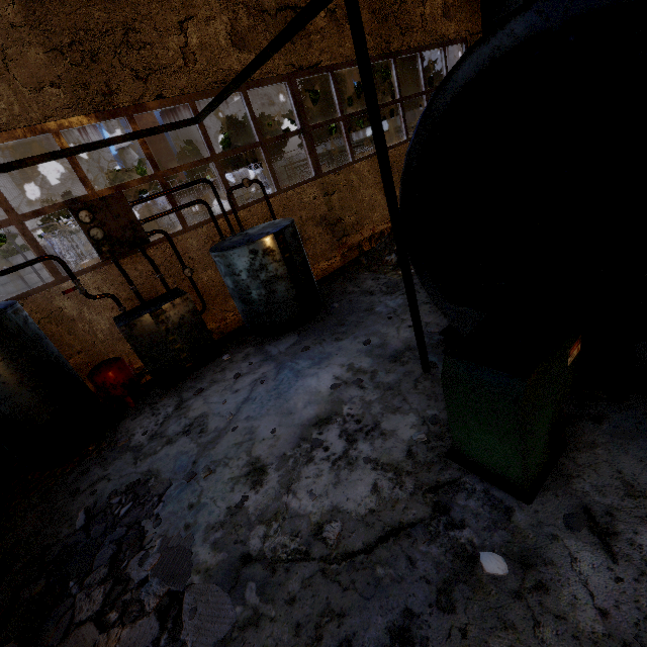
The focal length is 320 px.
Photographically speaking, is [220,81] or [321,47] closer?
[220,81]

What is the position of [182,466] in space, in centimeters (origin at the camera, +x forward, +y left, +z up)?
(470, 205, -208)

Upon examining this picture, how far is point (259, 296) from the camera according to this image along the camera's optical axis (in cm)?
689

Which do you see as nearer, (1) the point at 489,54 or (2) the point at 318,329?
(1) the point at 489,54

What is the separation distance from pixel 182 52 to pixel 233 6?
1636mm

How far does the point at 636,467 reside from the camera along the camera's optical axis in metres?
2.91

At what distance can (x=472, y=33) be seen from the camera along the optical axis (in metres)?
11.7

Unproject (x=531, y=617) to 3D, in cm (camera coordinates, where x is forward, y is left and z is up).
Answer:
(231, -148, -209)

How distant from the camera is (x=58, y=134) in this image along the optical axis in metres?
5.78

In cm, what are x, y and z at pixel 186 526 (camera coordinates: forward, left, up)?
(382, 162, -239)

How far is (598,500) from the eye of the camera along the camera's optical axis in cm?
278

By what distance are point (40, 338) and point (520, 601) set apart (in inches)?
281

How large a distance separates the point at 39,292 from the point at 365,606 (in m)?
7.18

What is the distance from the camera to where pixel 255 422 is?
5.05m

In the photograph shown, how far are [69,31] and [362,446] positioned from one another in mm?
8303

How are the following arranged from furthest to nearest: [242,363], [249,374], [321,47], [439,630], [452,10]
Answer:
[452,10], [321,47], [242,363], [249,374], [439,630]

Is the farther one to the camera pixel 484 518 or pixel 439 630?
pixel 484 518

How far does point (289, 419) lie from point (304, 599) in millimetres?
2290

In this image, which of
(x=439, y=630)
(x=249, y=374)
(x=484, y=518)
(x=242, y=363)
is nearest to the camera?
(x=439, y=630)

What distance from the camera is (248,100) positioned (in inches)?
299

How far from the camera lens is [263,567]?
3.14m

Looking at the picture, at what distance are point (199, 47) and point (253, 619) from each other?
944 centimetres

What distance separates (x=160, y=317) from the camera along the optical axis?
6.42 meters
